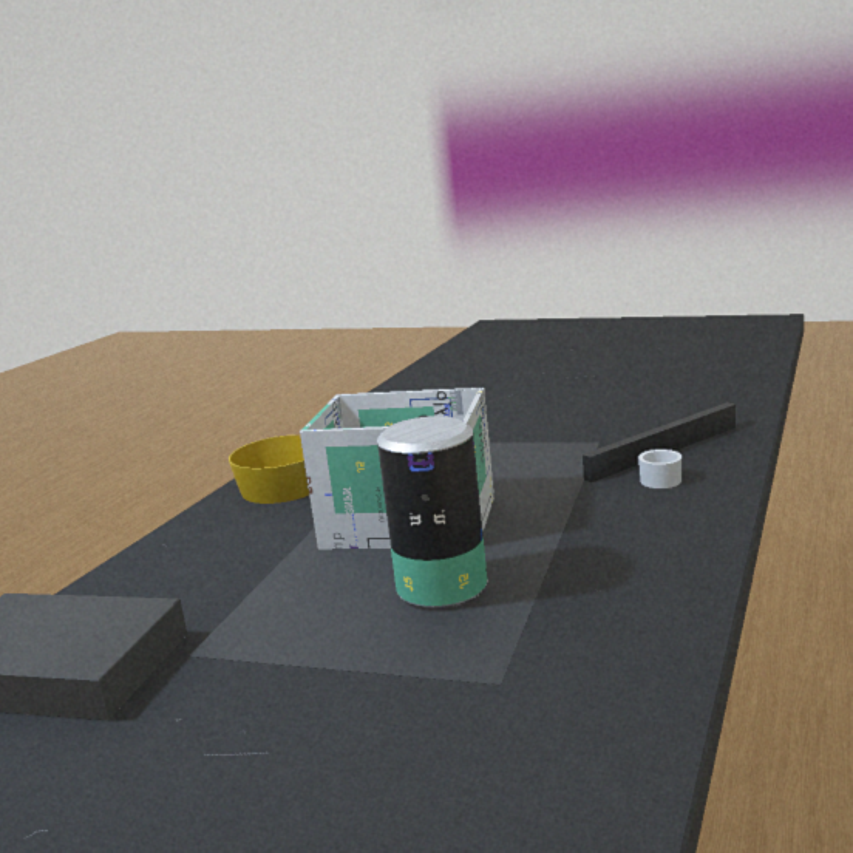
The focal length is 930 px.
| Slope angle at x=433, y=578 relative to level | 90 deg |
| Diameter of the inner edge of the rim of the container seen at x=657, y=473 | 1.2 inches |
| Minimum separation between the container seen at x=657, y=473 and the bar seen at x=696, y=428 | 0.9 inches |
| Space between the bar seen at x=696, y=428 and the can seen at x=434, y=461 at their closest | 7.4 inches |
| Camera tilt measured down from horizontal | 18 deg |
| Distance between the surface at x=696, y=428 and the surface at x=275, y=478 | 15.9 inches |
